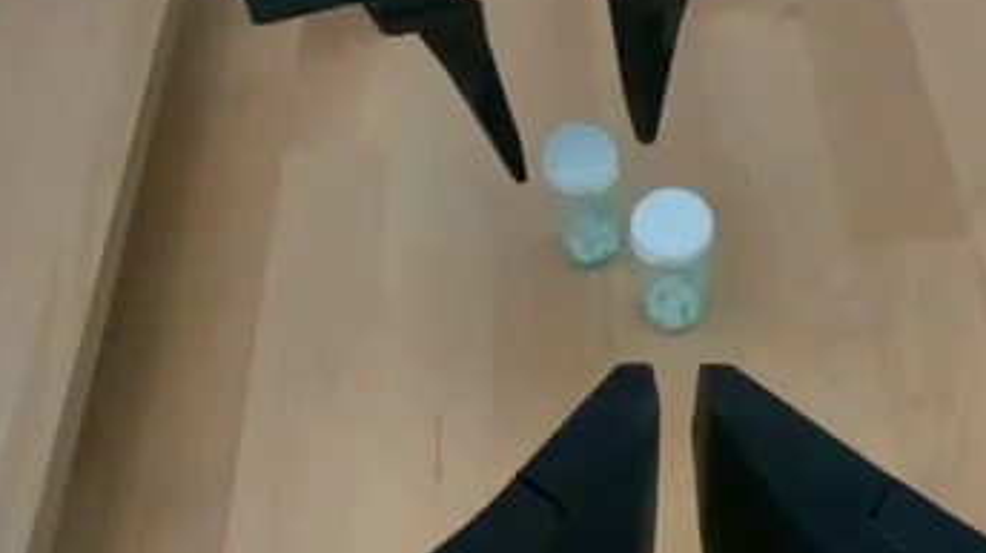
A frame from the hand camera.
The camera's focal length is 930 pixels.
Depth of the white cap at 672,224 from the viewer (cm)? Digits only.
30.2
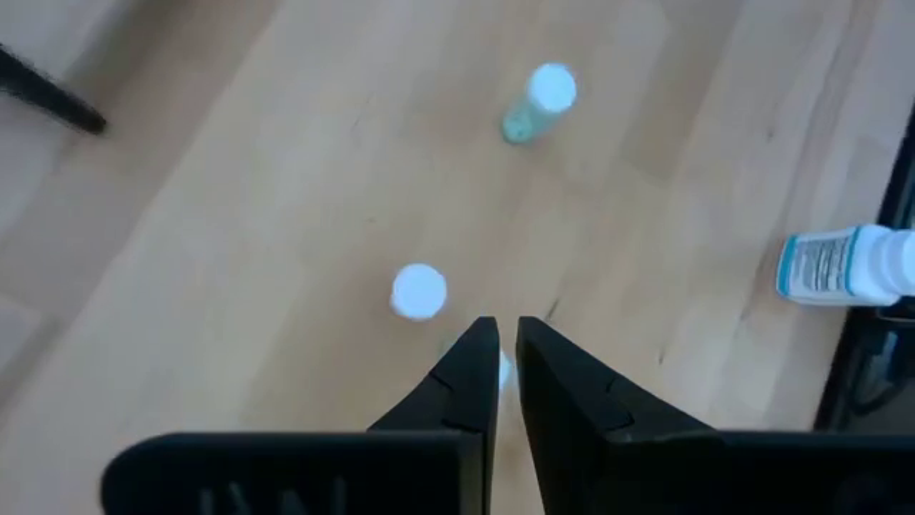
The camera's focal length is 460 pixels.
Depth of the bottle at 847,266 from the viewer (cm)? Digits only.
29.8
